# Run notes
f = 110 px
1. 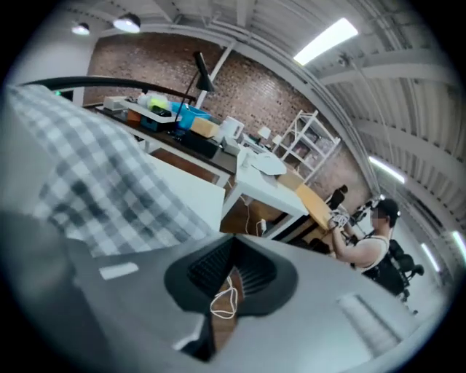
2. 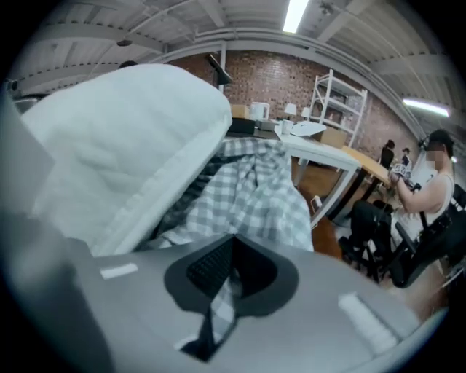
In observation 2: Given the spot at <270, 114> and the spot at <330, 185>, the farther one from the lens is the spot at <270, 114>.
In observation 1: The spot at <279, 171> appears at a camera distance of 74cm.
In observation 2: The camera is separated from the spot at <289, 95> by 194cm.
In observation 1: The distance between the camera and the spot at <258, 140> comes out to 198cm.
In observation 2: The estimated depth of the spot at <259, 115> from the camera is 104cm.
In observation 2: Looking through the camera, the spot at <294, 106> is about 153cm away.
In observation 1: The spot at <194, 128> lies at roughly 56cm from the camera.
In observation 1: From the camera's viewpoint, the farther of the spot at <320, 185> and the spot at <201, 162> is the spot at <320, 185>.
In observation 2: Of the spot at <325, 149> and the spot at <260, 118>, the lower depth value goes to the spot at <325, 149>.
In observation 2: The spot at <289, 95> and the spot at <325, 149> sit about 234cm from each other.
